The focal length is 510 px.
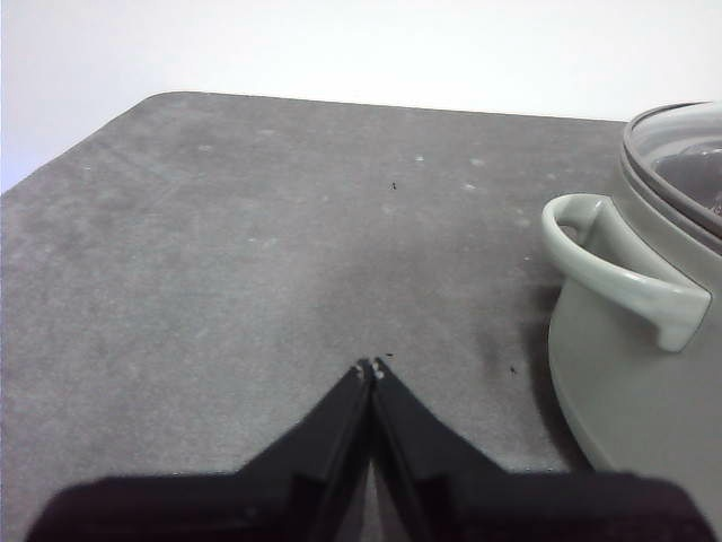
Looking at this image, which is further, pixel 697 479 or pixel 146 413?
pixel 146 413

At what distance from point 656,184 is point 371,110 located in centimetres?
56.6

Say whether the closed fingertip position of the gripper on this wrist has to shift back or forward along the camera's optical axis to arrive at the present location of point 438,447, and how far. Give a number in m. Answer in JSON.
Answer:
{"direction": "back", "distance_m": 0.046}

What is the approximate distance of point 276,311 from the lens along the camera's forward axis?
13.18 inches

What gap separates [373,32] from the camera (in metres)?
0.691

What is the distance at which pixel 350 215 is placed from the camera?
0.453 metres

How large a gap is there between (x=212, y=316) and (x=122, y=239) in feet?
0.418

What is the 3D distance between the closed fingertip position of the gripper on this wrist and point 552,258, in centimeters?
9.3

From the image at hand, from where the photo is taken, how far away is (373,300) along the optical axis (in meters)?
0.350

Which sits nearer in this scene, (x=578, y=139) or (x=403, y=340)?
(x=403, y=340)

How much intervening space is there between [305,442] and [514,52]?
0.729m

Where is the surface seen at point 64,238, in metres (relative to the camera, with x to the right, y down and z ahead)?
(-0.233, -0.025, 0.394)

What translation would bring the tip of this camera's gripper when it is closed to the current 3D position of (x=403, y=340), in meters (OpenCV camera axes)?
(0.021, 0.016, 0.186)

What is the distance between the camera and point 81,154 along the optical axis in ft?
1.755

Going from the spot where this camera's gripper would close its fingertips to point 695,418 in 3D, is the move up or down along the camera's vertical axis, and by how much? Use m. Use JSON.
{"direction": "down", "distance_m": 0.023}

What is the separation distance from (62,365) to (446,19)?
61.7 centimetres

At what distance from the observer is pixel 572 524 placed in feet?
0.171

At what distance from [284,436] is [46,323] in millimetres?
286

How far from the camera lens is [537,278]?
38.4cm

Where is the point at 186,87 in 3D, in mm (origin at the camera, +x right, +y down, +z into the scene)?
(-259, -262, 731)

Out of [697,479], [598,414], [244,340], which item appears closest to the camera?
[697,479]

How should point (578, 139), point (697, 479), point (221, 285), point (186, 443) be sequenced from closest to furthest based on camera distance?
point (697, 479) → point (186, 443) → point (221, 285) → point (578, 139)

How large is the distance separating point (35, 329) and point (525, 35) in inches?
26.09

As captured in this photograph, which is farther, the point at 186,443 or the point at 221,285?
the point at 221,285

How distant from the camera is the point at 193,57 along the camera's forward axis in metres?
0.709

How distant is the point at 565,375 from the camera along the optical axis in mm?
247

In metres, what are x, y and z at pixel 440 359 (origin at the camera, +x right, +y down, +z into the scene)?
(0.042, 0.053, 0.306)
